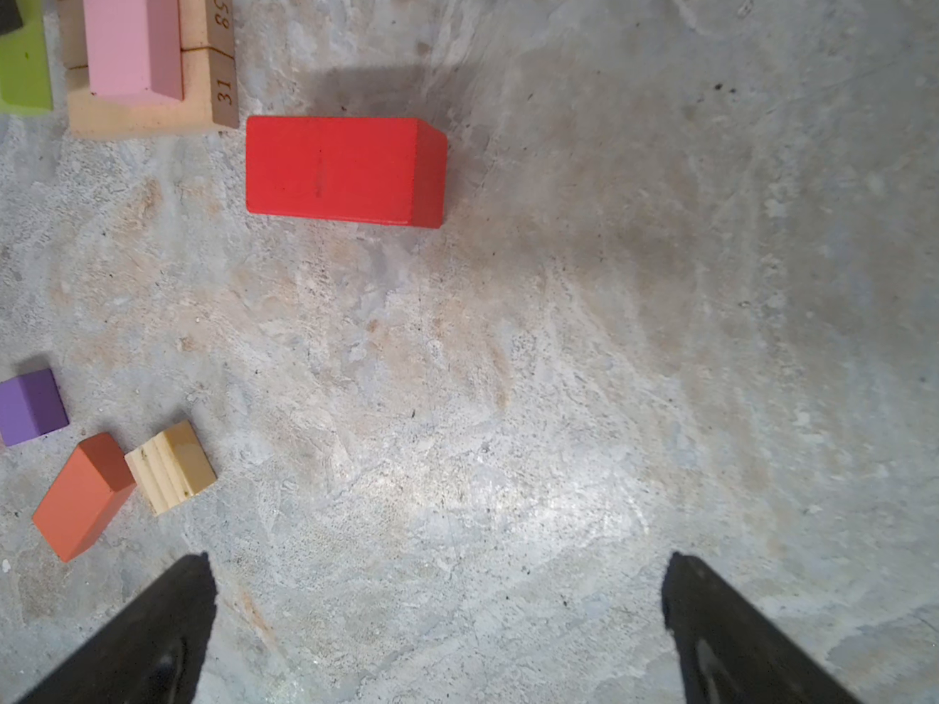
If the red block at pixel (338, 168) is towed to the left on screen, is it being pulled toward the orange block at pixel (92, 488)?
yes
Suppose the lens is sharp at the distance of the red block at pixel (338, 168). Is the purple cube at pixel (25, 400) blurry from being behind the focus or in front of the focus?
behind the focus
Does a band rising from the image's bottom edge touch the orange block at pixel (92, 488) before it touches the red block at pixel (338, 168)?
yes
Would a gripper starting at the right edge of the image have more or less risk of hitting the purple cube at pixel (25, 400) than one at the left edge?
less
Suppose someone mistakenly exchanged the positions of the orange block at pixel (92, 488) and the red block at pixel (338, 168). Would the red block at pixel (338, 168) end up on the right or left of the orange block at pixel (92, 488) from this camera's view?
left
